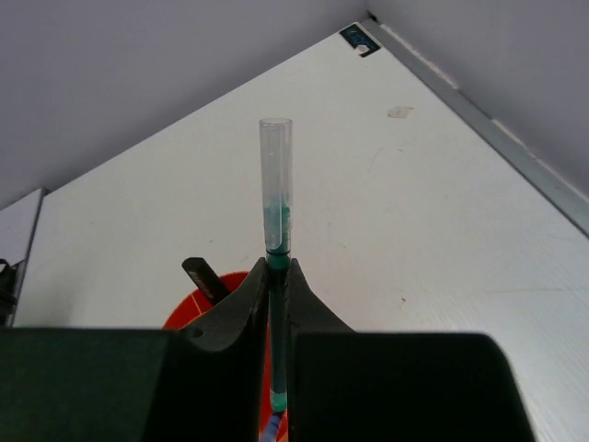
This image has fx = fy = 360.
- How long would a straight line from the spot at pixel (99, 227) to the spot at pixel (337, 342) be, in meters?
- 0.653 meters
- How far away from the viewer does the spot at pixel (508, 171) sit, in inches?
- 14.8 inches
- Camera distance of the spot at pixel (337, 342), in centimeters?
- 3.3 centimeters
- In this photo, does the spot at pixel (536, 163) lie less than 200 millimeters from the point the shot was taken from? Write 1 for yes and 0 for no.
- 0
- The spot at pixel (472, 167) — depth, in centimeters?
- 39.7 centimeters
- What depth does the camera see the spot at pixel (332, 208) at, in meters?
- 0.438 meters
